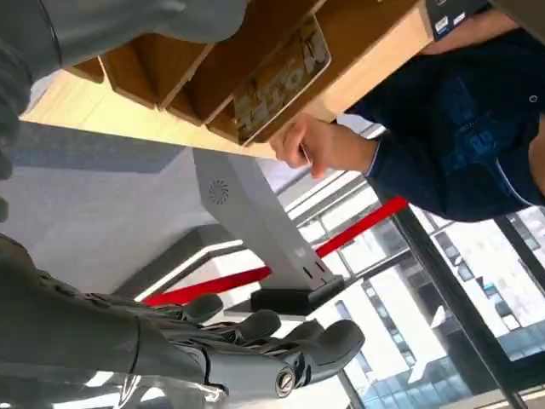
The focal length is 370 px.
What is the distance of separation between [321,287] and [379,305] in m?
2.483

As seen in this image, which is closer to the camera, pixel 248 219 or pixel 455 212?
pixel 455 212

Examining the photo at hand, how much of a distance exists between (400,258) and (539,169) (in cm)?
290.5

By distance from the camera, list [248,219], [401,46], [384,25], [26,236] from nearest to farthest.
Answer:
[384,25]
[401,46]
[248,219]
[26,236]

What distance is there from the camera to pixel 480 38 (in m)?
0.640

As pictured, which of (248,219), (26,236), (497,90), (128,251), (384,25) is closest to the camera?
(384,25)

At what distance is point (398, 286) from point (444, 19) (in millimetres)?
3200

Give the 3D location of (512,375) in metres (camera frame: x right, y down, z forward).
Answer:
(1.802, 1.286, 2.781)

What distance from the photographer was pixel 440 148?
0.685 metres

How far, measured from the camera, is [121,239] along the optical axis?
2.453m

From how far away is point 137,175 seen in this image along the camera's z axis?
6.047 feet

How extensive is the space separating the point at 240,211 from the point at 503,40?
2.777ft

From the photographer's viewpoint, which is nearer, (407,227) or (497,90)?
(497,90)

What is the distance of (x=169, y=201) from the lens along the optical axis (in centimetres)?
232.3

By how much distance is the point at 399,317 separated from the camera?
3.356 meters

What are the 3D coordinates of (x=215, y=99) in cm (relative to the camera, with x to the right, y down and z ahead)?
(-2.9, -5.2, 18.2)

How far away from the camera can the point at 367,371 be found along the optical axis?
3.442m

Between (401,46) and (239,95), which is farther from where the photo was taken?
(401,46)

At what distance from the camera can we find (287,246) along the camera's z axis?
3.968 feet

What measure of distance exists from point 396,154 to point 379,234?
2.899 meters

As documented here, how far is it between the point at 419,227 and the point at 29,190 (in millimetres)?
2724

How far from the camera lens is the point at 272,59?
0.166 metres

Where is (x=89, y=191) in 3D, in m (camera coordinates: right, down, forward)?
(-0.890, -0.064, 1.766)
